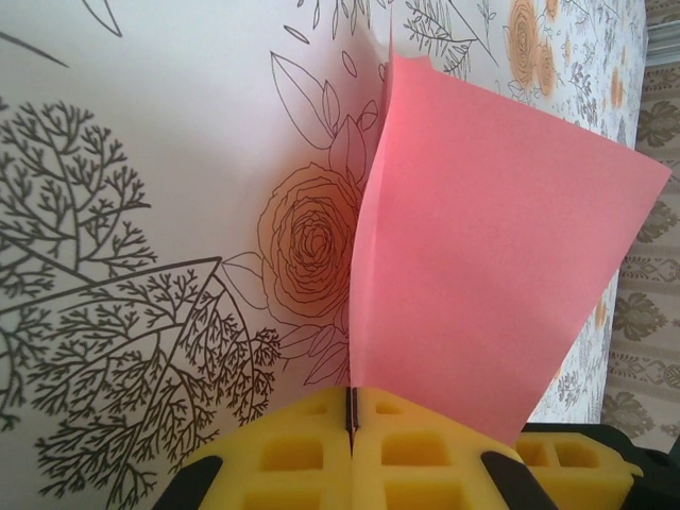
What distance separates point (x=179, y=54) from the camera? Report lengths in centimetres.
The camera is 7.4 cm from point (x=179, y=54).

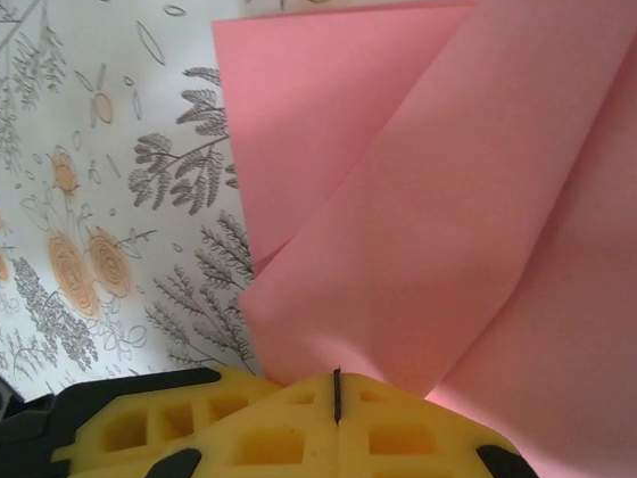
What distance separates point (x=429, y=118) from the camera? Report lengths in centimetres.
The camera is 7.2 cm from point (x=429, y=118).

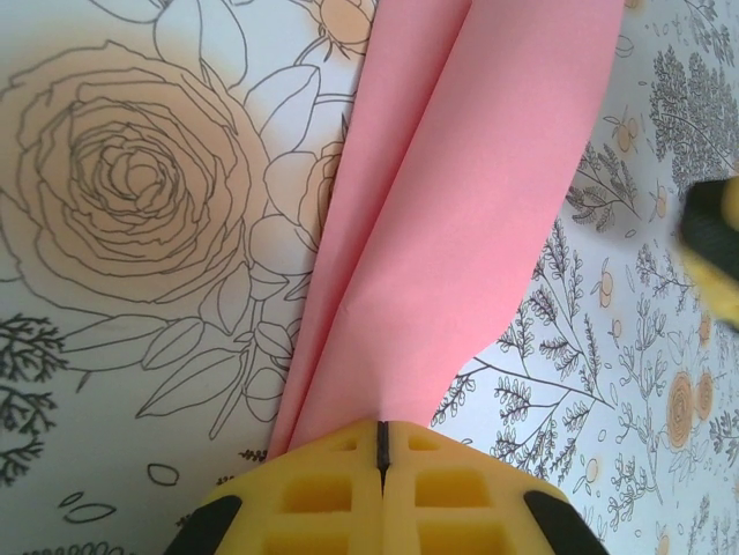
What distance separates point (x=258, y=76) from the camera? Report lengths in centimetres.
The camera is 8.1 cm from point (x=258, y=76).

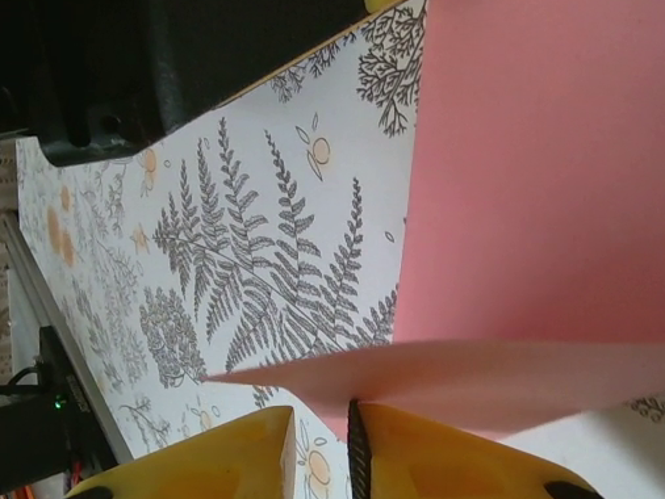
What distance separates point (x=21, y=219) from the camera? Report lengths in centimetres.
The camera is 51.5 cm from point (x=21, y=219).

